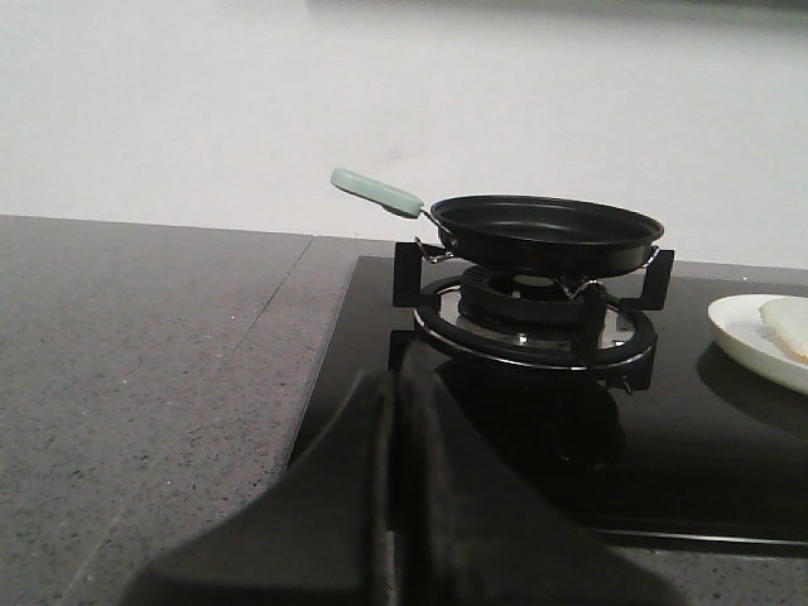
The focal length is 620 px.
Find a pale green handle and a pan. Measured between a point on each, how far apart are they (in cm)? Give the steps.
Pale green handle: at (399, 202), depth ≈ 41.6 cm
Pan: at (534, 221), depth ≈ 52.3 cm
Gap across the image ≈ 11.3 cm
Depth gap = 52.3 - 41.6 = 10.7 cm
Total distance = sqrt(gap across the image^2 + depth gap^2) = sqrt(11.3^2 + 10.7^2) = 15.6 cm
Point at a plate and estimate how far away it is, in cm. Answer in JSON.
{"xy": [764, 360], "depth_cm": 38.9}
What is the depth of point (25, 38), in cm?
67.0
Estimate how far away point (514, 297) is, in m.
0.433
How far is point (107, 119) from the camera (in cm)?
69.8
